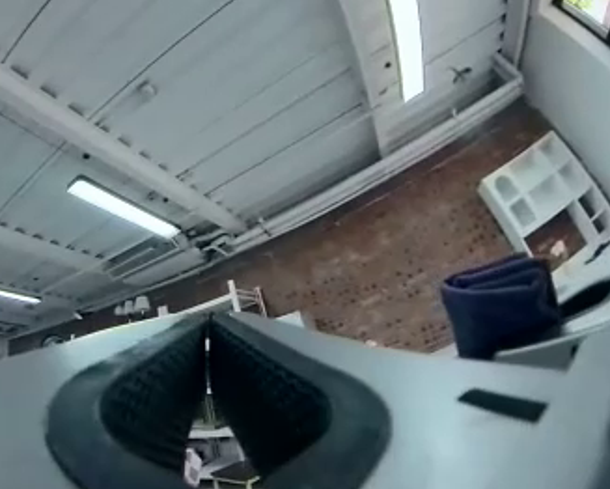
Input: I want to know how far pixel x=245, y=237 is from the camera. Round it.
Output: around 11 feet
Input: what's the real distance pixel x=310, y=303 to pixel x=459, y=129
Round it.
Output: around 8 feet
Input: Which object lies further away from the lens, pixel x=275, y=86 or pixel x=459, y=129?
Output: pixel x=459, y=129
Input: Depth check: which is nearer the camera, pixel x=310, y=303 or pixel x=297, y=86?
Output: pixel x=297, y=86
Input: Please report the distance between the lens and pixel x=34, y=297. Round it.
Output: around 10 feet
